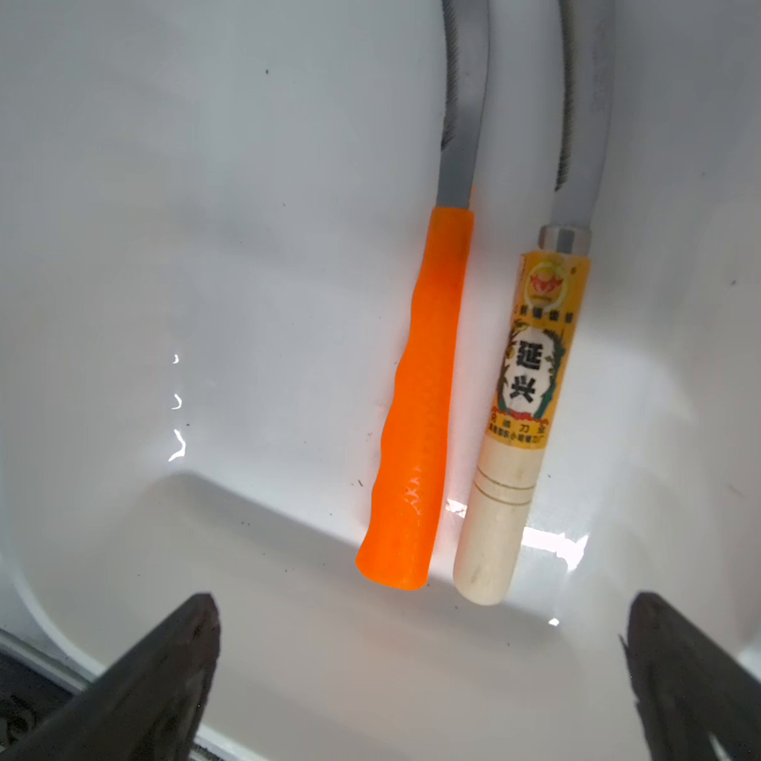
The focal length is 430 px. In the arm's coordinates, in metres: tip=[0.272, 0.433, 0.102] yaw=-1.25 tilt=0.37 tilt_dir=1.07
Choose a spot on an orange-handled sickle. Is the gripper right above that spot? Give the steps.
Orange-handled sickle: pixel (406, 493)
Where the gripper would land: (468, 466)
Gap right in the picture: about -0.022 m
Gap up in the picture: about -0.007 m
Picture right, in the arm's axes = (cos(yaw), sin(yaw)) = (cos(-1.25), sin(-1.25)) = (0.315, -0.949)
Picture up, in the arm's axes = (-sin(yaw), cos(yaw)) = (0.949, 0.315)
Move = gap right * picture right + gap up * picture up = -0.022 * (0.315, -0.949) + (-0.007) * (0.949, 0.315) = (-0.014, 0.019) m
Target = tip + move = (0.272, 0.433) + (-0.014, 0.019) = (0.258, 0.452) m
Length of the move = sqrt((-0.014)^2 + 0.019^2) = 0.024 m
Lined up (within 0.02 m)? 0.024 >= 0.02, so no
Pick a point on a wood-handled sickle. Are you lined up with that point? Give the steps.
Wood-handled sickle: pixel (555, 267)
Where the gripper would land: (468, 466)
Gap right in the picture: about 0.029 m
Gap up in the picture: about 0.075 m
Picture right, in the arm's axes = (cos(yaw), sin(yaw)) = (cos(-1.25), sin(-1.25)) = (0.315, -0.949)
Picture up, in the arm's axes = (-sin(yaw), cos(yaw)) = (0.949, 0.315)
Move = gap right * picture right + gap up * picture up = 0.029 * (0.315, -0.949) + 0.075 * (0.949, 0.315) = (0.080, -0.004) m
Target = tip + move = (0.272, 0.433) + (0.080, -0.004) = (0.352, 0.429) m
Length of the move = sqrt(0.080^2 + (-0.004)^2) = 0.080 m
Lined up (within 0.02 m)? 0.080 >= 0.02, so no
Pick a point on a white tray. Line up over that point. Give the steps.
White tray: pixel (203, 149)
Where the gripper would land: (468, 466)
Gap right in the picture: about -0.112 m
Gap up in the picture: about 0.120 m
Picture right, in the arm's axes = (cos(yaw), sin(yaw)) = (cos(-1.25), sin(-1.25)) = (0.315, -0.949)
Picture up, in the arm's axes = (-sin(yaw), cos(yaw)) = (0.949, 0.315)
Move = gap right * picture right + gap up * picture up = -0.112 * (0.315, -0.949) + 0.120 * (0.949, 0.315) = (0.079, 0.144) m
Target = tip + move = (0.272, 0.433) + (0.079, 0.144) = (0.351, 0.577) m
Length of the move = sqrt(0.079^2 + 0.144^2) = 0.164 m
Lined up already (within 0.02 m)? 0.164 >= 0.02, so no
